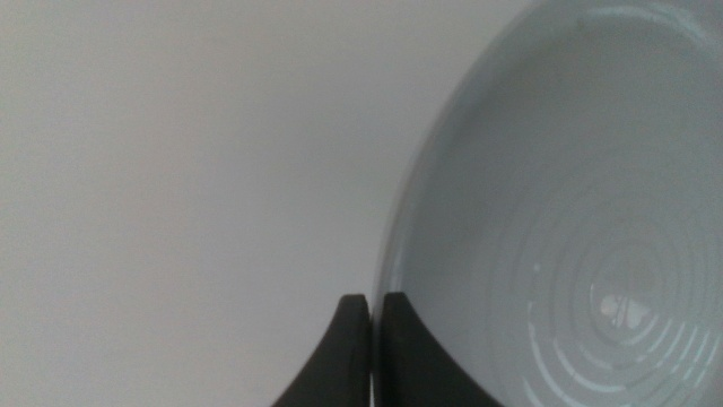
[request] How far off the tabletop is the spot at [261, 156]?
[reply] 0.000 m
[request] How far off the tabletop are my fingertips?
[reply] 0.131 m
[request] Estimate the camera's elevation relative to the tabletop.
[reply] 0.247 m
